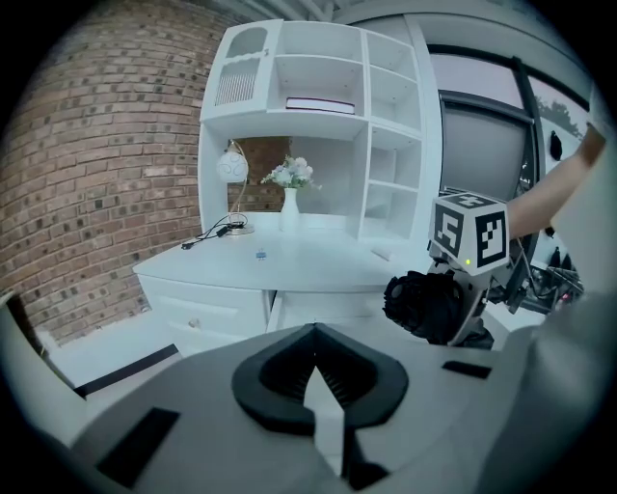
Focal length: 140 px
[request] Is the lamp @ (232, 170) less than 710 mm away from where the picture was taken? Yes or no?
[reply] yes
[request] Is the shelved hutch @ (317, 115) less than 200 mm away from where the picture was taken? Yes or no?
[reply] no
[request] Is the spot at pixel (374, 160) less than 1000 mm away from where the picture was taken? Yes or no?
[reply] yes
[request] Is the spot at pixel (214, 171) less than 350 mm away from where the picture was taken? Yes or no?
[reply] no
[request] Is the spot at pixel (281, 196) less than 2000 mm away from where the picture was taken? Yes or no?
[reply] yes
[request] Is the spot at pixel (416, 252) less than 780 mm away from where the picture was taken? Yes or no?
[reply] yes
